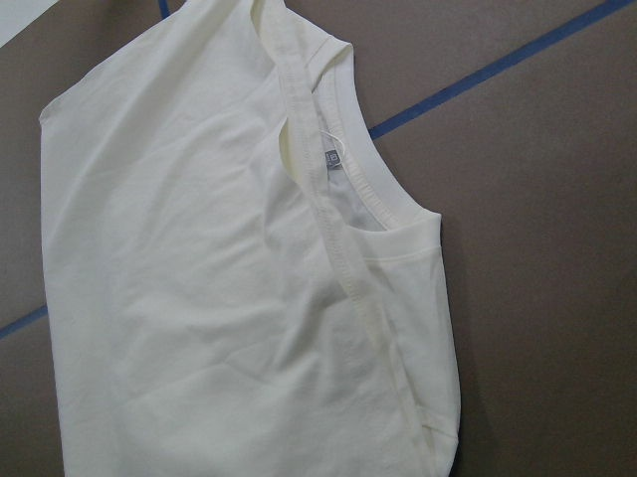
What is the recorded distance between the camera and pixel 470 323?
0.929 feet

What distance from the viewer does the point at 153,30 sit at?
487 mm

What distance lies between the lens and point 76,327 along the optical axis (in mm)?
416

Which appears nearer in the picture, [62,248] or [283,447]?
[283,447]

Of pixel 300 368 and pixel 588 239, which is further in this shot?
pixel 300 368

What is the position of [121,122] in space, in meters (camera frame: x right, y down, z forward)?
(-0.202, -0.117, 0.470)

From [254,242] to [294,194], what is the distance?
53 millimetres

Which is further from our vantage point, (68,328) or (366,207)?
(68,328)

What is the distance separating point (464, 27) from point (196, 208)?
256 mm

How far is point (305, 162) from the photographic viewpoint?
0.352m

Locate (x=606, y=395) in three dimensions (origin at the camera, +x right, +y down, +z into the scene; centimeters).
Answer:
(15.3, 8.5, 24.5)

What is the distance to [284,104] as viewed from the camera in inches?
15.33

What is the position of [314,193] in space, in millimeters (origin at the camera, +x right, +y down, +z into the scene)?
(-4, -32, 339)

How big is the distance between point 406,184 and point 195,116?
218mm

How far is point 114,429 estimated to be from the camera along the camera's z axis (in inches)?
14.35

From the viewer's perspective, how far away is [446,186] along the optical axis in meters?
0.313

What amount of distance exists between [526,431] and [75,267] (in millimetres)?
401

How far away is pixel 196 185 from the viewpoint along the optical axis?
404mm

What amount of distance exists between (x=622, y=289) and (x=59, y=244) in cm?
47.3

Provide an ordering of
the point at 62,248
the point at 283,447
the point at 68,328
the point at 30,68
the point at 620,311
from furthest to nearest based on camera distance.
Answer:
the point at 30,68 > the point at 62,248 > the point at 68,328 > the point at 283,447 > the point at 620,311

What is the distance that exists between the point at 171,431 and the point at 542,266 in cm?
28.4

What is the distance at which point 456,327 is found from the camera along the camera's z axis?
286mm

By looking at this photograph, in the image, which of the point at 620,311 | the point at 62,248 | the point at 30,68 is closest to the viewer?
the point at 620,311
